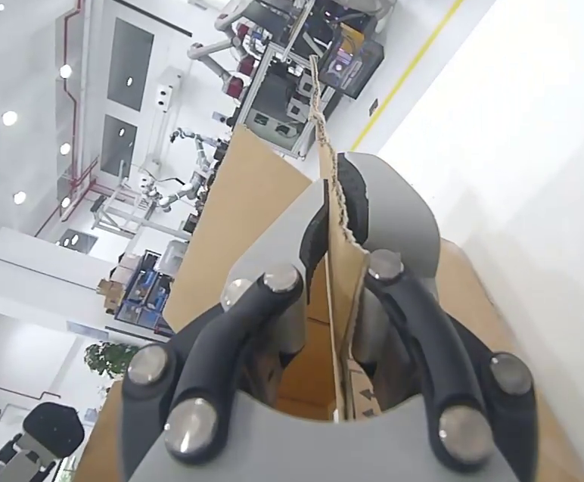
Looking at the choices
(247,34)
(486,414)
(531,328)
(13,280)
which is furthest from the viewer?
(13,280)

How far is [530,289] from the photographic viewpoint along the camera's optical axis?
10.57 inches

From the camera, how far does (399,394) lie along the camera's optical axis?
80 mm

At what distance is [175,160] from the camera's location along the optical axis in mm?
6225

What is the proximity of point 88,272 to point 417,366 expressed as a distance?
5354 millimetres

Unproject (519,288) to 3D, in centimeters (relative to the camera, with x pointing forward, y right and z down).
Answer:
(27.9, 18.1, 4.1)

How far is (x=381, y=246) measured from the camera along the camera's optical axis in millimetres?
96

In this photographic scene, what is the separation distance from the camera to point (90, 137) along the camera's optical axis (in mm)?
6135

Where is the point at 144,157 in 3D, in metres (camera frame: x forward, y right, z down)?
(6.286, -2.515, -1.415)

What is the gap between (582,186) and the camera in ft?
0.798

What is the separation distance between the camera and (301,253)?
98 millimetres

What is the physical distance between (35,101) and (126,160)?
1.738 metres

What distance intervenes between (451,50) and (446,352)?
2165mm

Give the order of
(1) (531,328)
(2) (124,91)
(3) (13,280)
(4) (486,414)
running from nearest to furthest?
1. (4) (486,414)
2. (1) (531,328)
3. (3) (13,280)
4. (2) (124,91)

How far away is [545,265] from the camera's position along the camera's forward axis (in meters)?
0.261

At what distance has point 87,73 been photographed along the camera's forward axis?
18.215ft

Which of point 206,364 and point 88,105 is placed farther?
point 88,105

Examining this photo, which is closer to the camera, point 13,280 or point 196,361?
point 196,361

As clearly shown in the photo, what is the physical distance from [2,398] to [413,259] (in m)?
6.824

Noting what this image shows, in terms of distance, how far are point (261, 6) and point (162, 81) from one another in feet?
10.497

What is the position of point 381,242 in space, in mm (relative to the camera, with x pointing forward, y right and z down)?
(96, 23, 1)

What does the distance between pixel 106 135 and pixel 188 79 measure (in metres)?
1.749

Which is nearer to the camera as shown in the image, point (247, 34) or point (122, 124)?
point (247, 34)
